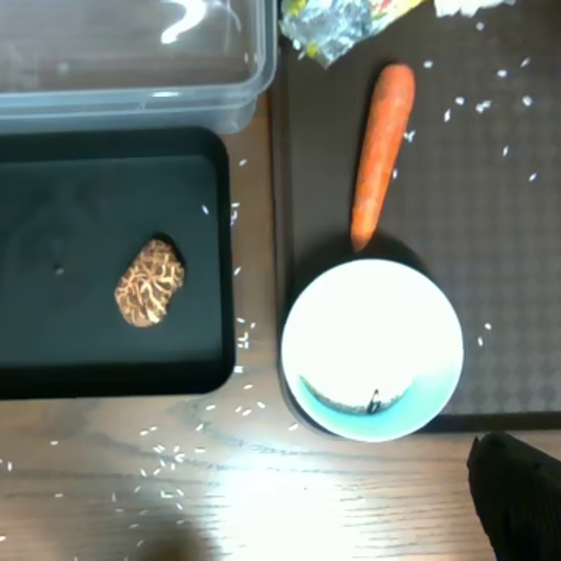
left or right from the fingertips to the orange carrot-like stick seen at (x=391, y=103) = Right
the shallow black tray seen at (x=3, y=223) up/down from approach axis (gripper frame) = Down by 6 cm
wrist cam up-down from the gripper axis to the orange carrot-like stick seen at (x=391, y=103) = Up by 3 cm
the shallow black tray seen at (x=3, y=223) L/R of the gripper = Left
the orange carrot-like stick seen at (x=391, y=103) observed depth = 36 cm
